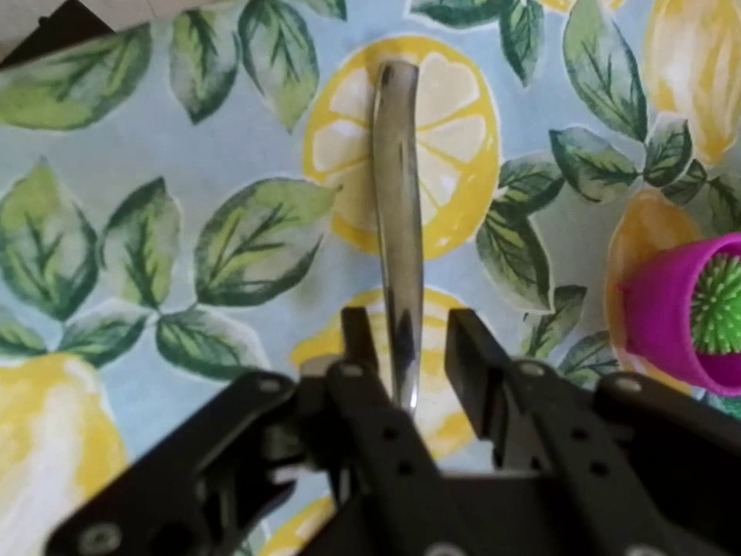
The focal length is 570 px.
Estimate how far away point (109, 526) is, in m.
0.082
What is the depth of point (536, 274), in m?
0.216
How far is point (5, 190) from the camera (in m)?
0.151
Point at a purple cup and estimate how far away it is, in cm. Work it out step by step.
Position in the image: (656, 317)
Endpoints: (699, 241), (715, 394)
Span in the image = √((715 − 699)² + (394 − 241)²) = 154 px
Real span ≈ 5.5 cm
Distance from the camera = focal length × real span / span in the image = 570 × 5.5 / 154 = 20.4 cm
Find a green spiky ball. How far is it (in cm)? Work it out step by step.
Position in the image: (732, 304)
Endpoints: (734, 255), (734, 352)
Span in the image = 352 − 255 = 97 px
Real span ≈ 3.6 cm
Distance from the camera = focal length × real span / span in the image = 570 × 3.6 / 97 = 21.2 cm
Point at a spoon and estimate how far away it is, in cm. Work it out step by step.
Position in the image: (401, 232)
Endpoints: (379, 238), (422, 237)
Span in the image = √((422 − 379)² + (238 − 237)²) = 43 px
Real span ≈ 1.5 cm
Distance from the camera = focal length × real span / span in the image = 570 × 1.5 / 43 = 19.9 cm
